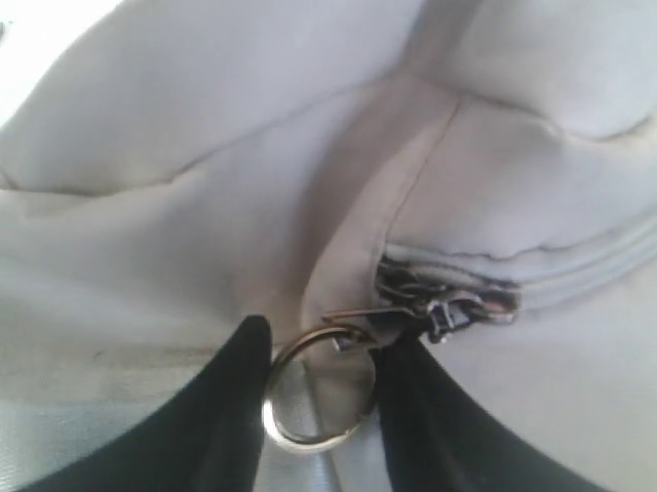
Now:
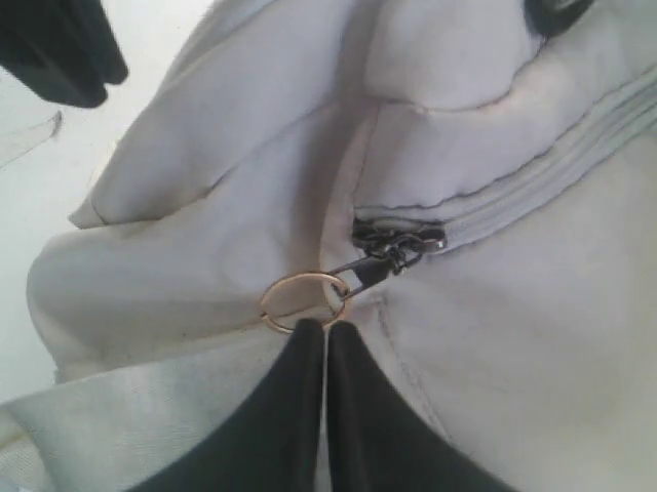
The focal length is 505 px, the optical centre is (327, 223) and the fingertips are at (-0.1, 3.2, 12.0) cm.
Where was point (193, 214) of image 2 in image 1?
[143, 203]
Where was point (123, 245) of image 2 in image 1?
[31, 225]
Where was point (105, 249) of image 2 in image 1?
[6, 223]
